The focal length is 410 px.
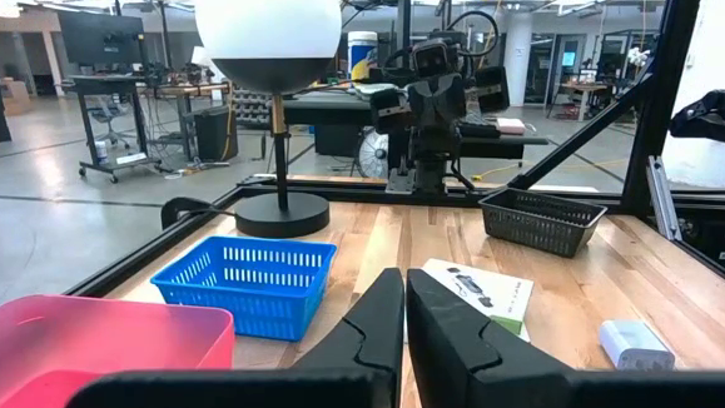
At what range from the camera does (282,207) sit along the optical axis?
26.11 inches

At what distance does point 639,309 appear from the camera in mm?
442

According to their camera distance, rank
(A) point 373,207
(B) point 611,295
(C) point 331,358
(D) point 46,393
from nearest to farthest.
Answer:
(C) point 331,358 → (D) point 46,393 → (B) point 611,295 → (A) point 373,207

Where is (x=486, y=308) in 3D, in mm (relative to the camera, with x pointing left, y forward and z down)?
(-121, 390, 102)

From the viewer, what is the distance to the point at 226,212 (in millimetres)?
688

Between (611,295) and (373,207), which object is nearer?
(611,295)

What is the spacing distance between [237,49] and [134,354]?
1.281 ft

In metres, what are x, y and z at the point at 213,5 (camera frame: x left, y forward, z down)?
(0.189, 0.518, -0.252)

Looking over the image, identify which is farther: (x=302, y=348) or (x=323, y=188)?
(x=323, y=188)

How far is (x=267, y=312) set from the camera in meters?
0.381

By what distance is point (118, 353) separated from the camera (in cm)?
34.4

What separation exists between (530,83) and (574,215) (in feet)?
11.189

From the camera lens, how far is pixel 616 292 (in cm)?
47.5

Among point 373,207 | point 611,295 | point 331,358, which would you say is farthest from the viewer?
point 373,207

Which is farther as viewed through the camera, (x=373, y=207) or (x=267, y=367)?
(x=373, y=207)

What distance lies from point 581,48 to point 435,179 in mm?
3633

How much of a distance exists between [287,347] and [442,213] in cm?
39.9

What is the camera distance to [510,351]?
62 millimetres

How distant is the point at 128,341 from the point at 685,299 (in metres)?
0.589

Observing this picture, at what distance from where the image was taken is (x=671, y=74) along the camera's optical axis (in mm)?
630

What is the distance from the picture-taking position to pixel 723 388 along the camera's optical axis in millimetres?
34

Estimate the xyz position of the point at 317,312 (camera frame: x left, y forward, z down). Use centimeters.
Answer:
(4.9, 43.7, 11.7)

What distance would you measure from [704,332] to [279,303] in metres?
0.433
